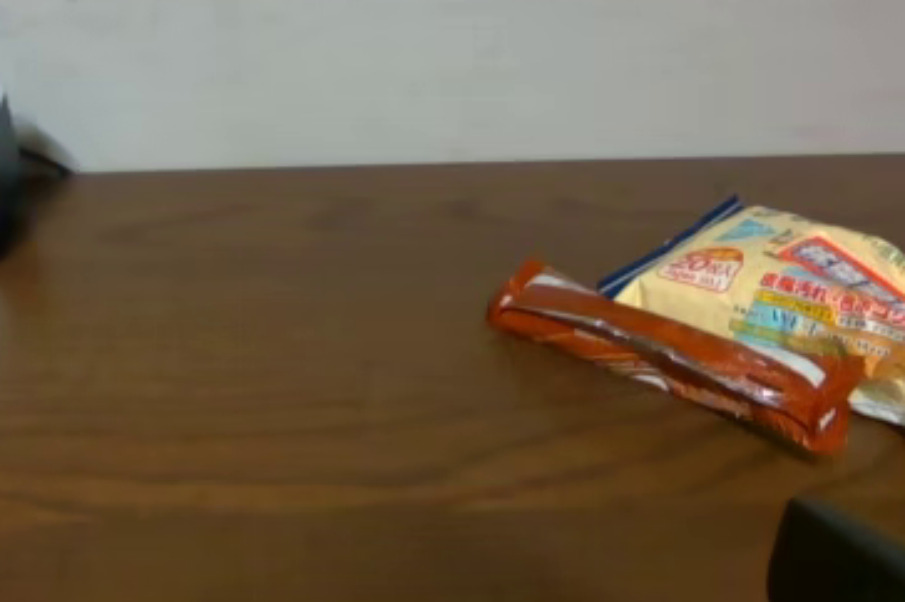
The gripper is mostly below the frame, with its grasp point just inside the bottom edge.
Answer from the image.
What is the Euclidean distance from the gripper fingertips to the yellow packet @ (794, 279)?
13.6in
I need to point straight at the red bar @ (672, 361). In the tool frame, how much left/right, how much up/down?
5.6in right, then 4.3in down
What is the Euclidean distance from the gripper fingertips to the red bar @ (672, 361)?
11.9in
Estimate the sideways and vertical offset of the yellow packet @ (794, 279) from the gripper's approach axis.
8.0in right, then 3.1in down
